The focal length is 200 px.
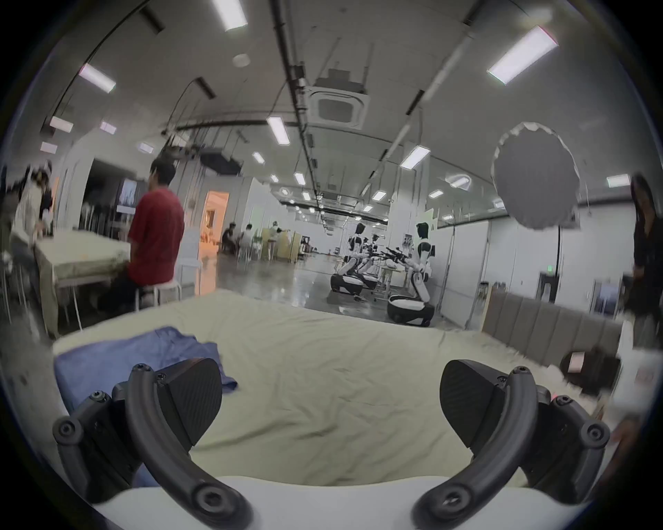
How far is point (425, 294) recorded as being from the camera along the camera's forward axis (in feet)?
9.255

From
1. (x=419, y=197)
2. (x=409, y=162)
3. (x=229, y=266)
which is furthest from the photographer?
(x=419, y=197)

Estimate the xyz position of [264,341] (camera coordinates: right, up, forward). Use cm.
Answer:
(-25.5, -28.5, 68.0)

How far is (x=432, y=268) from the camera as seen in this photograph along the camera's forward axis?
4022mm

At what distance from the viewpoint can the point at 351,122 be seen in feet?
10.062

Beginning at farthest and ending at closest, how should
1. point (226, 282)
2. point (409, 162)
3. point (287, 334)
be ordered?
point (409, 162), point (226, 282), point (287, 334)

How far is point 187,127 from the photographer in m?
3.823

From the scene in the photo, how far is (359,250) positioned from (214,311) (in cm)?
367.4

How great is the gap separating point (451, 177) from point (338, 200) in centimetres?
513.0

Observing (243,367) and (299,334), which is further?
(299,334)

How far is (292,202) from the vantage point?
8132 millimetres

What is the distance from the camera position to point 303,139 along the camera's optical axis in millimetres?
4617

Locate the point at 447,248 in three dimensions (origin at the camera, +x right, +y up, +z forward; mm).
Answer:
(2346, 348, 3522)

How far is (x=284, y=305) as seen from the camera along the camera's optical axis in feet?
3.846

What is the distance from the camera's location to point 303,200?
27.330 ft

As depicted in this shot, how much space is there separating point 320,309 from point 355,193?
7063 millimetres

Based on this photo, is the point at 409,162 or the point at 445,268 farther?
the point at 409,162

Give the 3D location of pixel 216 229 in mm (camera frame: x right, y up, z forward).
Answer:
(-4606, 1460, 6895)

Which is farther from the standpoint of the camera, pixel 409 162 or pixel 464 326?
pixel 409 162

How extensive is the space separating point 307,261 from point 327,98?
19.295 ft

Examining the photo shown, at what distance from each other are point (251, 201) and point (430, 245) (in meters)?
6.668

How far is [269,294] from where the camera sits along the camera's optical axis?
3263mm

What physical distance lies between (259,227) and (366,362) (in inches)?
306.73
